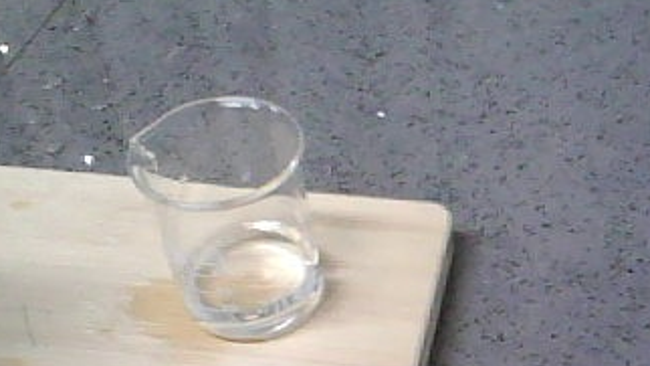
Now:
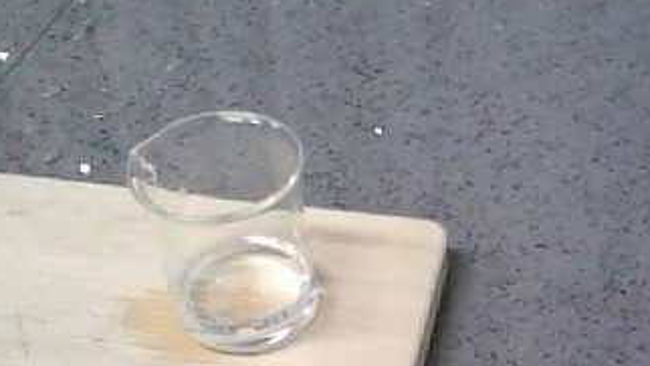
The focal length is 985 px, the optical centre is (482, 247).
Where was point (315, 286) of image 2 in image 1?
[321, 271]
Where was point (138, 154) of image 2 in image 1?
[138, 142]
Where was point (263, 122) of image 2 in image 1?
[262, 107]
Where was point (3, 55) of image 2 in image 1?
[3, 48]
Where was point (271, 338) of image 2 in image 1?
[277, 325]
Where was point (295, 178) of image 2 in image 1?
[296, 163]
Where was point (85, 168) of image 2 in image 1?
[89, 159]
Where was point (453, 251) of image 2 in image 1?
[458, 234]
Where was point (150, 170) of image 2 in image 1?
[151, 158]
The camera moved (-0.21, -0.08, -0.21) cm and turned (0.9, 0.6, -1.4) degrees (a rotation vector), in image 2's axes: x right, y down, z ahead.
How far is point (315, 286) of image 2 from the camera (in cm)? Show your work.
In image 1: (321, 271)
Lens distortion: small
Corrected for the turn = (321, 271) rotated by (-0.9, -0.6, 1.4) degrees = (310, 282)
Disparity in x = 310 - 315 = -5 px, too small to triangulate
Depth ≈ 31.7 cm
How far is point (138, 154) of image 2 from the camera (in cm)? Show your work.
In image 1: (138, 142)
Lens distortion: small
Corrected for the turn = (138, 142) rotated by (-0.9, -0.6, 1.4) degrees = (129, 149)
Disparity in x = 129 - 138 = -9 px, too small to triangulate
Depth ≈ 28.2 cm
